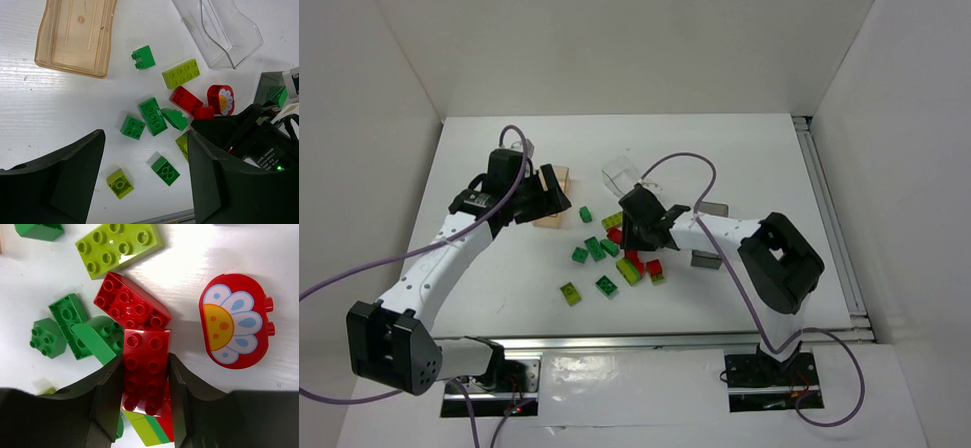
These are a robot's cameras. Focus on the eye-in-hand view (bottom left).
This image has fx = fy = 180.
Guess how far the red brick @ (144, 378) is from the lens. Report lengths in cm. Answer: Roughly 12.8cm from the viewpoint.
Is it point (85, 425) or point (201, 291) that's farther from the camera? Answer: That's point (201, 291).
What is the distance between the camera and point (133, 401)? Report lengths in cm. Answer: Depth: 12.9cm.
